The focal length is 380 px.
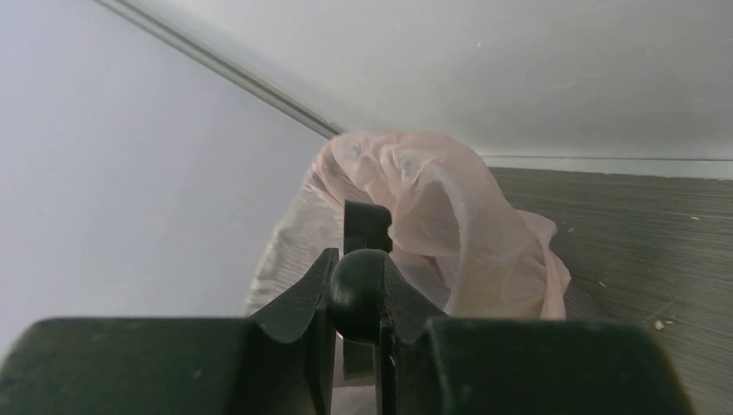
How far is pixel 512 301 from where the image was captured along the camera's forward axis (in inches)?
10.07

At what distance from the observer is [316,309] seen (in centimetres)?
8.6

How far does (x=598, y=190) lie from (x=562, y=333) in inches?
19.91

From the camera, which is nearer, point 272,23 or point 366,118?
point 272,23

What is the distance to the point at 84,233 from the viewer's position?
635 mm

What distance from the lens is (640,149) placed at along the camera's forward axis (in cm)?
42.4

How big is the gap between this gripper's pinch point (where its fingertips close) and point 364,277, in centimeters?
4.1

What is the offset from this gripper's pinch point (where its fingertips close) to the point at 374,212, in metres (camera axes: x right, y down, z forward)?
(0.010, -0.018, 0.056)

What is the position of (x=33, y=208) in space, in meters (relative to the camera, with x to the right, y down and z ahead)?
(-0.528, -0.006, 0.594)

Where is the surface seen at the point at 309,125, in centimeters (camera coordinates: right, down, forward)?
(-11.6, -18.9, 81.8)

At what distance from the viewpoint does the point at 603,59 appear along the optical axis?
0.323 metres

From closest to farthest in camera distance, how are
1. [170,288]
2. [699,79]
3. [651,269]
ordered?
[699,79] < [651,269] < [170,288]

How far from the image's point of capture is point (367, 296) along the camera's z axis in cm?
10.4

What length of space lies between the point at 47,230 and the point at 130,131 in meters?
0.208

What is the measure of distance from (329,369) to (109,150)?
70.4 cm

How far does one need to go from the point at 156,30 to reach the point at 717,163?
807mm

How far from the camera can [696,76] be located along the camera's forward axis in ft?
0.984

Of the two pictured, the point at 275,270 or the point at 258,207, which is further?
the point at 258,207

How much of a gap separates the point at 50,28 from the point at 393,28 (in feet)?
1.812

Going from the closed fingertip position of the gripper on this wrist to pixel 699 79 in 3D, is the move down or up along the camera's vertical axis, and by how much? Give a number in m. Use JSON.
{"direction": "up", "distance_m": 0.126}

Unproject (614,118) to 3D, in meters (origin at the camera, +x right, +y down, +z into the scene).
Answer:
(0.270, -0.100, 0.397)

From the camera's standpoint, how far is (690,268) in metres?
0.362

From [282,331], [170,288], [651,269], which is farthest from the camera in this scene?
[170,288]

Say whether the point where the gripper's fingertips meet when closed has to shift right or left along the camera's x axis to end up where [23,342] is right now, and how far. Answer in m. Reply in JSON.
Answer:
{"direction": "left", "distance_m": 0.027}

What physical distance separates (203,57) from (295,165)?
0.891 feet

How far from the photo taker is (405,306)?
87 millimetres

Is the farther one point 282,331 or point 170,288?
point 170,288
